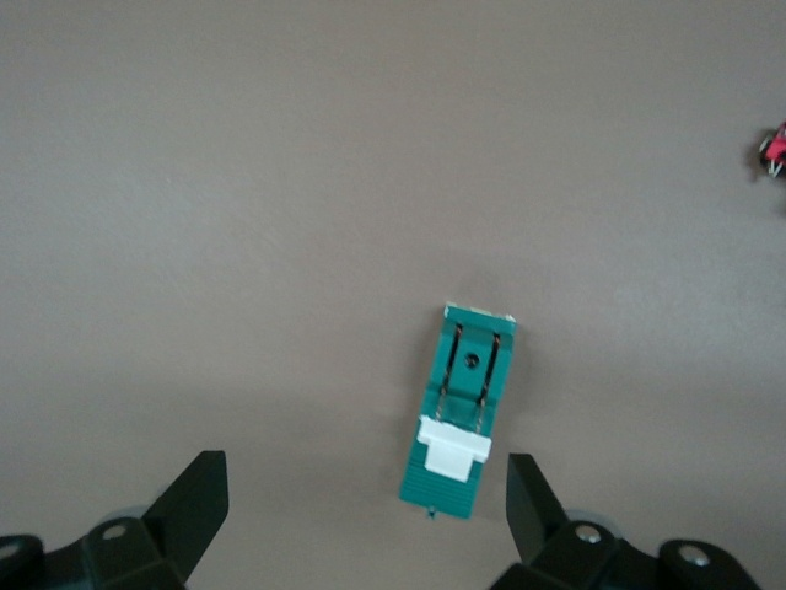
Q: From this photo, how wide is the switch @ <459, 412> in cm? Answer in JSON.
A: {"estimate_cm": 4.2}
Q: What would a ruler say the switch @ <459, 412> is, lengthwise in cm? Answer in JSON.
A: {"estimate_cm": 12.3}
